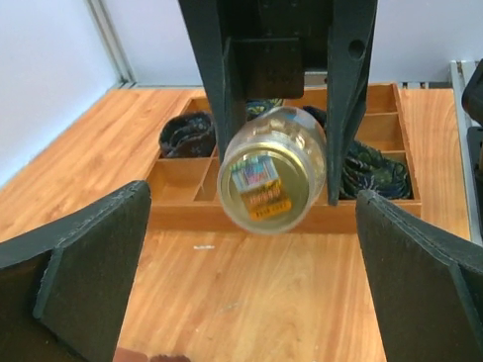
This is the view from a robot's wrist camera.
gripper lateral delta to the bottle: Right: 0.008 m.
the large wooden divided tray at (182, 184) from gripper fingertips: 0.426 m.
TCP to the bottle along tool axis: 0.010 m.
